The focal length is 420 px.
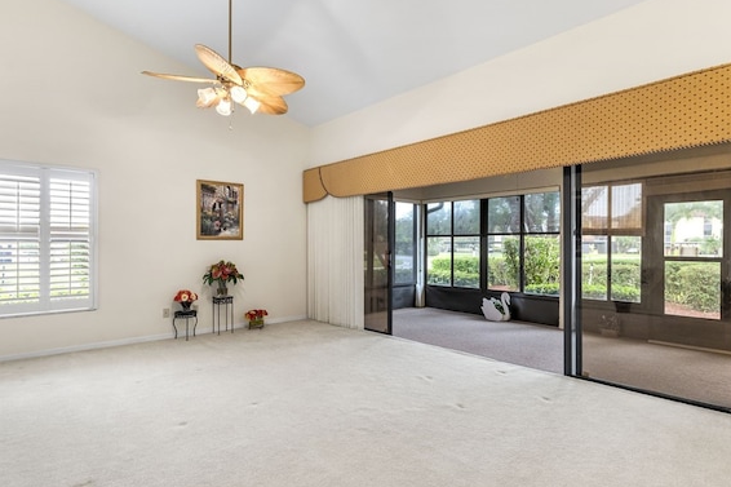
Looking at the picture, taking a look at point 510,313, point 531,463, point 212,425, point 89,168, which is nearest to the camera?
point 531,463

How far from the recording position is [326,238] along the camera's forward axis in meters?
6.94

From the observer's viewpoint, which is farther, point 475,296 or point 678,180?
point 475,296

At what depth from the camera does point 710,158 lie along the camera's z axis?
132 inches

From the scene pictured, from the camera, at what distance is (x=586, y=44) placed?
385 centimetres

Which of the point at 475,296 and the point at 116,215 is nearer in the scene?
the point at 116,215

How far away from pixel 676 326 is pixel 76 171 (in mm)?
6674

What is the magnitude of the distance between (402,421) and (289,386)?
1240 mm

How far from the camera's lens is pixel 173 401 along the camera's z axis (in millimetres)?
3516

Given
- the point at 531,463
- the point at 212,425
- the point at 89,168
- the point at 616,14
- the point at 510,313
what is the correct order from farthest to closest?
the point at 510,313
the point at 89,168
the point at 616,14
the point at 212,425
the point at 531,463

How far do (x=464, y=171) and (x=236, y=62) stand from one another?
346 centimetres

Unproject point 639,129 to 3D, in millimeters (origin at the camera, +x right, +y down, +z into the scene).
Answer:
(2308, -954, 3484)

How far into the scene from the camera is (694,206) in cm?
347

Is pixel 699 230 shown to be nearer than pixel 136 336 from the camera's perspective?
Yes

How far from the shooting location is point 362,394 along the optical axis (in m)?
3.64

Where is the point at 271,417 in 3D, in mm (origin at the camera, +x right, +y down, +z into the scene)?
(-711, 1326, 3156)

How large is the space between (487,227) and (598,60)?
4.65 metres

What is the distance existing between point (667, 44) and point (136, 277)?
248 inches

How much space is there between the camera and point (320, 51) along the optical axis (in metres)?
5.17

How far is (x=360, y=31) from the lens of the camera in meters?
4.65

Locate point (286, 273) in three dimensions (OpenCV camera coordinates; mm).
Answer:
(-1344, 507, 7066)

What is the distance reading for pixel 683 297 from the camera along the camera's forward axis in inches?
140

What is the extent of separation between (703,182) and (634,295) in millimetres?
1103
